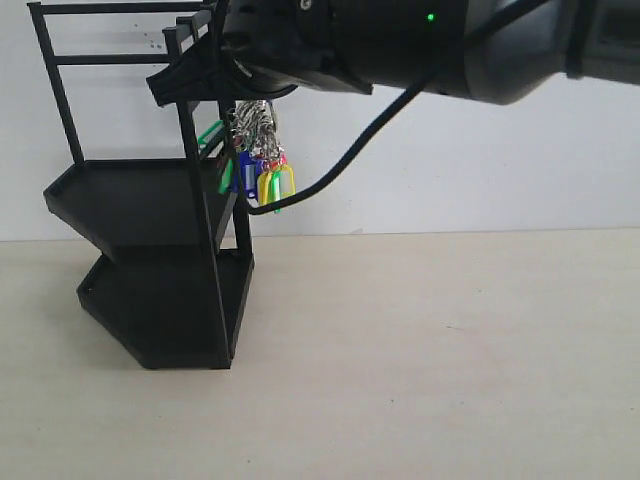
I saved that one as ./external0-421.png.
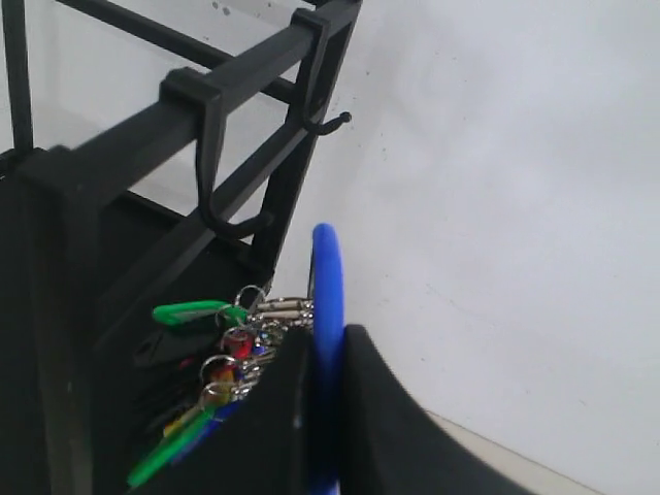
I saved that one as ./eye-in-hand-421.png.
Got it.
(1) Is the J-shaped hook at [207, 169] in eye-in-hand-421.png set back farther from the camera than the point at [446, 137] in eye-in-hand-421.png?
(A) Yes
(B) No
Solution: (B)
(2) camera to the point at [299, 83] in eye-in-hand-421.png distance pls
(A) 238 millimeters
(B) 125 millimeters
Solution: (A)
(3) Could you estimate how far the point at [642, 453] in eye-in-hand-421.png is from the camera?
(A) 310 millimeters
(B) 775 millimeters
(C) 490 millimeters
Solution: (C)
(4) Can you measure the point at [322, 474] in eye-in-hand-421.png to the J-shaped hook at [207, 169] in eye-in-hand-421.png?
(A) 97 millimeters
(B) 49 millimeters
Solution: (A)
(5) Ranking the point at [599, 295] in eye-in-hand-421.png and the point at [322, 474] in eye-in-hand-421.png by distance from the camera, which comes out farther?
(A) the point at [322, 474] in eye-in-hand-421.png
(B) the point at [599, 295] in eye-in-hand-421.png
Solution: (B)
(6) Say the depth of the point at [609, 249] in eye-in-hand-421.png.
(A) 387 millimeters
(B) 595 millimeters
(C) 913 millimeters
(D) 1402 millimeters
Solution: (A)
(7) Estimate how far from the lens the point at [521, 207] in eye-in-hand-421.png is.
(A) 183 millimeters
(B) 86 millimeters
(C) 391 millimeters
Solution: (C)
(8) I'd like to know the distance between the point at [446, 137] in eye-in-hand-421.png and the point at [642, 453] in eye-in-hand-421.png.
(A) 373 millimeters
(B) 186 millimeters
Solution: (A)
